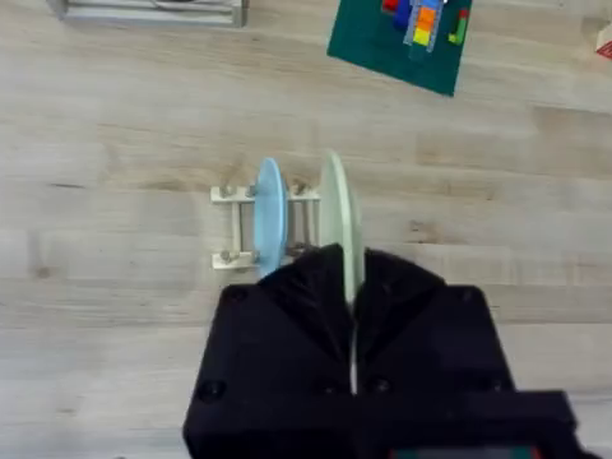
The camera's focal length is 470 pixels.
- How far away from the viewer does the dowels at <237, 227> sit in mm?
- Along the camera's viewing axis, the dowels at <237, 227> is 486 millimetres out.
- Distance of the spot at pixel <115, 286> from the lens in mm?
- From the lens, the spot at pixel <115, 286> is about 471 millimetres away.
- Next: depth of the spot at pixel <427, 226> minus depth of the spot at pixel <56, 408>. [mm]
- The camera's distance to the spot at pixel <427, 226> is greater than its distance to the spot at pixel <56, 408> by 76 millimetres.
